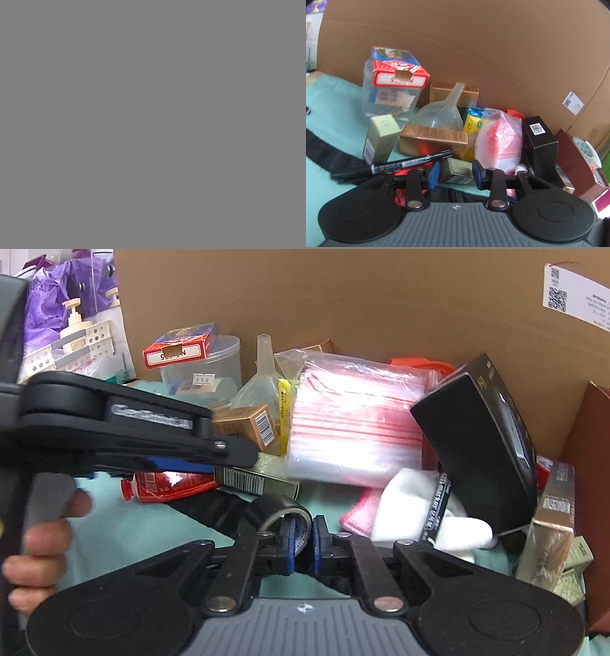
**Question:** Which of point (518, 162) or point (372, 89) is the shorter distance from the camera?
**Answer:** Point (372, 89) is nearer the lens.

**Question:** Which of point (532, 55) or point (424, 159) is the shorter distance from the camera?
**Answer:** Point (424, 159) is nearer the lens.

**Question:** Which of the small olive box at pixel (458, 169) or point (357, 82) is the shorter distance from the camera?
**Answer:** The small olive box at pixel (458, 169) is nearer the lens.

